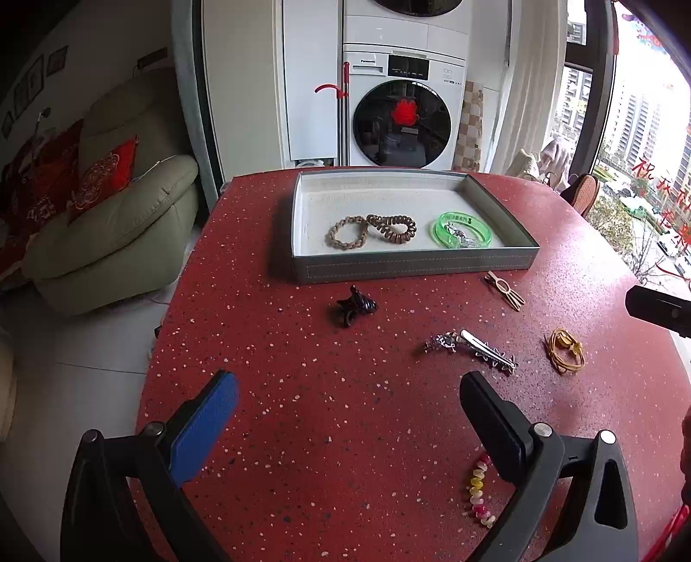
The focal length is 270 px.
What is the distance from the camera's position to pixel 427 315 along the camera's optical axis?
0.239m

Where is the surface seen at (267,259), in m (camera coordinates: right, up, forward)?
(-0.093, 0.041, 0.293)

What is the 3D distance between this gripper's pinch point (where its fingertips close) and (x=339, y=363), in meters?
0.079

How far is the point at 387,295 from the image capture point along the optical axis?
25.6 cm

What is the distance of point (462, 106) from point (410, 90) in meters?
0.328

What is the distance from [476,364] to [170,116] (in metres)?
1.484

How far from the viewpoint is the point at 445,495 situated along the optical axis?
135 millimetres

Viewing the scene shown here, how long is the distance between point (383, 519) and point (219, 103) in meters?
1.131

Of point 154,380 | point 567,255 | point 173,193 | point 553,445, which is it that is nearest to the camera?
point 553,445

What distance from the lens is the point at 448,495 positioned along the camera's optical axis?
0.135 metres

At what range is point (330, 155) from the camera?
1226mm

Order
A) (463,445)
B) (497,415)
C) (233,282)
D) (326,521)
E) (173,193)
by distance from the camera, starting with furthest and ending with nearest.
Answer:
(173,193) > (233,282) > (463,445) > (326,521) > (497,415)

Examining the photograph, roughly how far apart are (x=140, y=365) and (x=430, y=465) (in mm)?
1042

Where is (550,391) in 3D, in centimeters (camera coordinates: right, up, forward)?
(18.3, -8.7, 18.0)

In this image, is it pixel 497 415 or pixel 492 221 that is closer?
pixel 497 415

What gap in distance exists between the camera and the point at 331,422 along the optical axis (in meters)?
0.175

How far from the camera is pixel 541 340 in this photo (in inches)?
8.53

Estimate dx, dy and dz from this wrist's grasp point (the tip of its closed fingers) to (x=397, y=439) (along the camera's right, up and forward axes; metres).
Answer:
(0.034, -0.066, 0.035)

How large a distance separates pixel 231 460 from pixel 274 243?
244mm

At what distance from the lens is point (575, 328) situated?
0.733ft

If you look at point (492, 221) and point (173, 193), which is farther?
point (173, 193)

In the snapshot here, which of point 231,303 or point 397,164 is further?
point 397,164

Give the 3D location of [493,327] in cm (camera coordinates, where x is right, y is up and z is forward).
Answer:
(14.0, -3.0, 23.0)

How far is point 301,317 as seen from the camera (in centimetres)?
23.8

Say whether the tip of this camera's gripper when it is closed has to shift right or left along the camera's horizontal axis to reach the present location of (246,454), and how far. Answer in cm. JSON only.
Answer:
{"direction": "left", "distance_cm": 7.3}

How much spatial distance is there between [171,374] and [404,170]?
419 mm

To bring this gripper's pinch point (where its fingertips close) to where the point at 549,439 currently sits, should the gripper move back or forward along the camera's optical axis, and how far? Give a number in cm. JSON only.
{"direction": "back", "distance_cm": 7.4}
